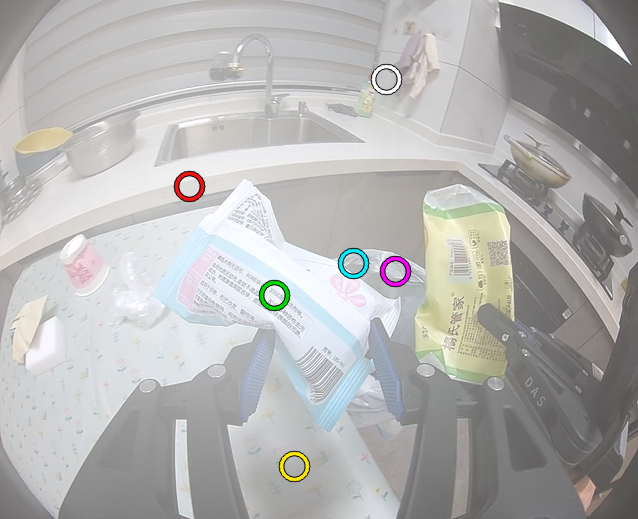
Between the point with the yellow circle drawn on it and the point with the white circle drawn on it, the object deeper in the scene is the point with the white circle drawn on it.
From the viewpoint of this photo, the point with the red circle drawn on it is 41.3 cm away.
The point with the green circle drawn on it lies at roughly 9.7 cm from the camera.
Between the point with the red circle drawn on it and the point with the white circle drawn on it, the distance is 104.2 cm.
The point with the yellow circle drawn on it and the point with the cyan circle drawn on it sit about 30.7 cm from each other.
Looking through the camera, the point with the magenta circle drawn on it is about 41.0 cm away.
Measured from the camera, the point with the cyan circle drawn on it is 39.8 cm away.
